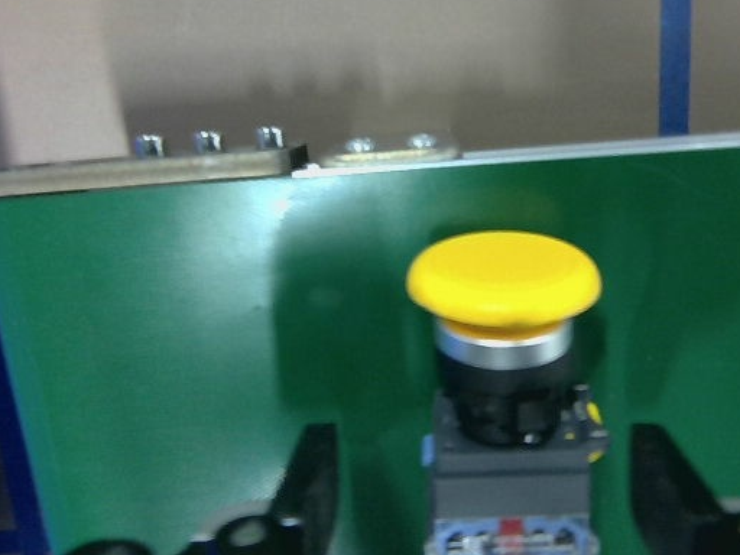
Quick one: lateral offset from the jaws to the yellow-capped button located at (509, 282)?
Best guess: 2 mm to the right.
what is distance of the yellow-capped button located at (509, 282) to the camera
About 139 mm from the camera.
